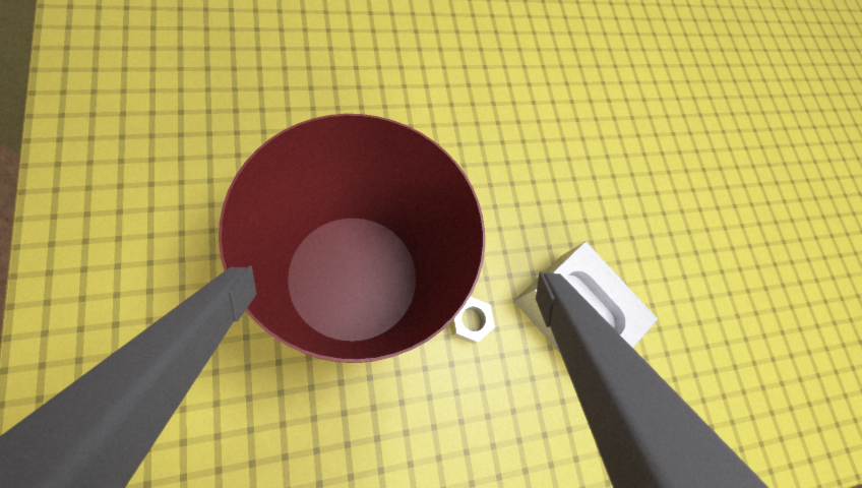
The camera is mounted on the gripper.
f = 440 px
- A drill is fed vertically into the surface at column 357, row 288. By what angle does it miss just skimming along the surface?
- 90 degrees.
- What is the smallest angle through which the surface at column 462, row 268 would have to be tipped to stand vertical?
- 6 degrees.
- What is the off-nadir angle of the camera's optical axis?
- 21 degrees.
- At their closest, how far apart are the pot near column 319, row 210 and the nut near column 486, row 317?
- 0.021 m.
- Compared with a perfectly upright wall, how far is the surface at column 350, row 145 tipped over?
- 5 degrees.
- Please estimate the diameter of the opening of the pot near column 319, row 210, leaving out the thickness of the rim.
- 0.117 m.
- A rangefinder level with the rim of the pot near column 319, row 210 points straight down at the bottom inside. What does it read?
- 0.098 m.
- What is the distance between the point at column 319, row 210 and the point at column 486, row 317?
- 0.129 m.
